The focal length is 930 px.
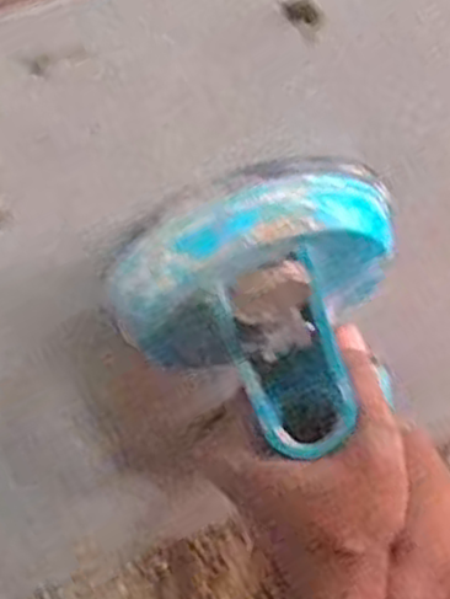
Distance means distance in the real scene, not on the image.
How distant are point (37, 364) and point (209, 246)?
0.114m

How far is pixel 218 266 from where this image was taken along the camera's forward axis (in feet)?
1.013

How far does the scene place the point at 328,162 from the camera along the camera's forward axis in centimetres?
31.7

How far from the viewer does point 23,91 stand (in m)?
0.242

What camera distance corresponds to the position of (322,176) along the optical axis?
31.5cm

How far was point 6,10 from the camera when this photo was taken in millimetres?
222

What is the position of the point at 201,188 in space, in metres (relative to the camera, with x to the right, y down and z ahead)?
(-0.008, -0.036, 0.302)

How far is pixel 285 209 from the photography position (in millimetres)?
306

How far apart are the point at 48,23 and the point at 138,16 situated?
22 millimetres

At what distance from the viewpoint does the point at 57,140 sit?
26.6 centimetres

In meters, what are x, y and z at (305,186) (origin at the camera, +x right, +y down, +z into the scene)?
(0.027, -0.038, 0.311)

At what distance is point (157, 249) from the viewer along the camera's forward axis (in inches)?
12.26

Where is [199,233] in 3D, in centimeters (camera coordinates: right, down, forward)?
(-0.8, -2.2, 30.6)

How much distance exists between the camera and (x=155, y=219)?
1.012ft

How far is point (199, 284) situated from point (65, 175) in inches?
2.34

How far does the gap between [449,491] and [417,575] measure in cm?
4.1
